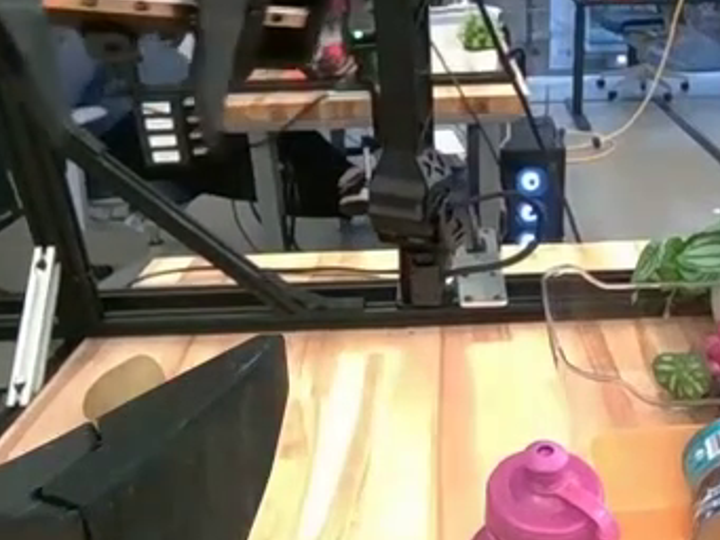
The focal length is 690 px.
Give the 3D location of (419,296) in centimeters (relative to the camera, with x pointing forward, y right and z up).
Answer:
(71.1, 6.3, -2.7)

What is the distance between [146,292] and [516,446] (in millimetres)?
460

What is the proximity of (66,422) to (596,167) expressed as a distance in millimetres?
3318

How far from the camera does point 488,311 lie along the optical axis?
0.704 metres

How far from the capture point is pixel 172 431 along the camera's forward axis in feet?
0.249

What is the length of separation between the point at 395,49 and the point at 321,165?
135.9cm

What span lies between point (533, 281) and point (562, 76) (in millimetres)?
3894

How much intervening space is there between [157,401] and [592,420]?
0.531 meters

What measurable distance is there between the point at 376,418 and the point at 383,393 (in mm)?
34

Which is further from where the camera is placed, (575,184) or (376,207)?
(575,184)

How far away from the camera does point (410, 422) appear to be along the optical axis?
1.911 feet

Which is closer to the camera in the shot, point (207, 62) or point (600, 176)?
point (207, 62)

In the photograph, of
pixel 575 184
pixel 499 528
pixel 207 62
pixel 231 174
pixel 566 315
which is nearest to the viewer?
pixel 499 528

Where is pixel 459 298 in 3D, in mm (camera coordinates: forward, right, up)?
(718, 106, -30)

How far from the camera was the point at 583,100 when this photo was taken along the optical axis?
435.7cm

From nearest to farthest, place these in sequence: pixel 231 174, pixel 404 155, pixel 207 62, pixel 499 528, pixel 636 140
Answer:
1. pixel 499 528
2. pixel 207 62
3. pixel 404 155
4. pixel 231 174
5. pixel 636 140

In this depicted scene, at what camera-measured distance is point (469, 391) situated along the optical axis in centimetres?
61.1

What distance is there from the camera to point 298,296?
0.733 metres

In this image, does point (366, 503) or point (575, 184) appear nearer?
point (366, 503)

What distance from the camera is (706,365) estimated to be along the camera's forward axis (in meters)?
0.541

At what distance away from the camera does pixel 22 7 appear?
265 millimetres

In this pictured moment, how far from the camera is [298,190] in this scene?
1.945m

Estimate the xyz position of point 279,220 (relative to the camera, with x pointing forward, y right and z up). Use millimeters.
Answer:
(1873, -205, 133)
